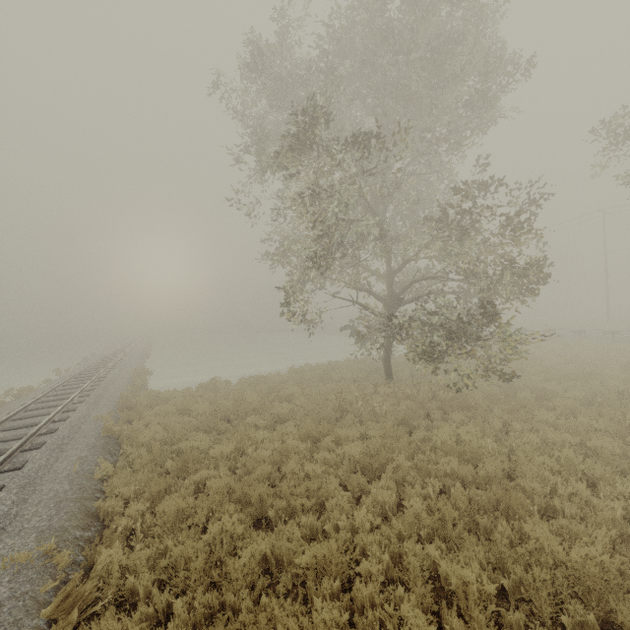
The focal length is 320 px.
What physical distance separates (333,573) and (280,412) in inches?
285

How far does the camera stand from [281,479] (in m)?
7.67

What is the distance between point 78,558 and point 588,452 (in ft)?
34.6

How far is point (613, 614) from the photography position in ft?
12.3

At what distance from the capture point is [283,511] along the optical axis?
6.20 meters

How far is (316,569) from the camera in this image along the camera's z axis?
494 cm

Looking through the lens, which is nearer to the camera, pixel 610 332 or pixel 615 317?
pixel 610 332

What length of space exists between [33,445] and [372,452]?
31.3 feet

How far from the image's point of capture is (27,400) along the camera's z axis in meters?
15.3

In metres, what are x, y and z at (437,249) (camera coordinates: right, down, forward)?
(4.44, -2.37, 11.41)

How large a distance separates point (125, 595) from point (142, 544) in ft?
3.29

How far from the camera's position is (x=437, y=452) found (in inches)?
301

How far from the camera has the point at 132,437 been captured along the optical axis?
9672 mm

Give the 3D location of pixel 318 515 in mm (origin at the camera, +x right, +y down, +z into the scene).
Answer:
(68, 3972, 6246)

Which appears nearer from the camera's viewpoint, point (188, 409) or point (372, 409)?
point (372, 409)

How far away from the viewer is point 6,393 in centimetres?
1741

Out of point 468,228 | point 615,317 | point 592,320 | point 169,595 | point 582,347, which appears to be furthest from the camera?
point 615,317

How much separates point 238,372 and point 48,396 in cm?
1108

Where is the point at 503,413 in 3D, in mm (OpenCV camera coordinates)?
(6008, 3153, 10039)

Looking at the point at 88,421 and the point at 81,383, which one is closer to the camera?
the point at 88,421

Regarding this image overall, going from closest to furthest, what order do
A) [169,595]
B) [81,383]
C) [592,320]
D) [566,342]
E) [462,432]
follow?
[169,595] < [462,432] < [81,383] < [566,342] < [592,320]

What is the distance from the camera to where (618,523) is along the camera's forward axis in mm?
5000

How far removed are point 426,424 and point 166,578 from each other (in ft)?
26.1
